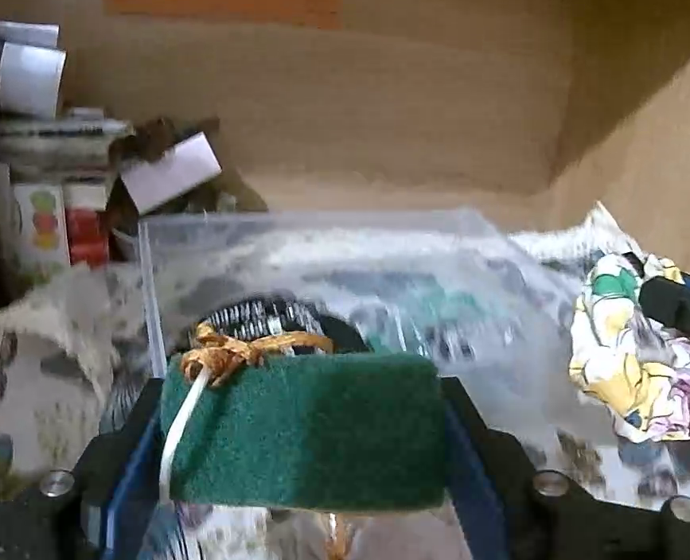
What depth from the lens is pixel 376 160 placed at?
19.50 inches

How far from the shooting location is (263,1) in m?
0.366

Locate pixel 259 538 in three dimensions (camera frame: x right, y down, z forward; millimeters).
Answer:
(-37, 120, 201)

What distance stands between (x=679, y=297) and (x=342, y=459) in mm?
165

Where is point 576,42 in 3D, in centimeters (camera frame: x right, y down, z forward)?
(29.2, -28.7, 50.3)

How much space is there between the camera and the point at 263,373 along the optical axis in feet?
0.334

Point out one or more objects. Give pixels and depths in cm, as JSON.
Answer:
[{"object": "green scouring sponge", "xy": [306, 430], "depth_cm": 9.9}]

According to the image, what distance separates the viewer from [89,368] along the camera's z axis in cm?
24.0

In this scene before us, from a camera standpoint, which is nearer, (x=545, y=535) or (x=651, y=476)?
(x=545, y=535)

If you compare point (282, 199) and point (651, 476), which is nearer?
point (651, 476)

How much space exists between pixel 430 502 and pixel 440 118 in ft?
1.523

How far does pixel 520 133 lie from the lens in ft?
1.788

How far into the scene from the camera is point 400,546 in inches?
8.31

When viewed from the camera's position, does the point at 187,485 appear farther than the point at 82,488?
Yes

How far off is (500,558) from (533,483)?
1.5 centimetres

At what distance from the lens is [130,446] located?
0.084m

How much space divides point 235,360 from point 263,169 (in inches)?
14.82

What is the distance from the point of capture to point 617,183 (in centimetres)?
49.3
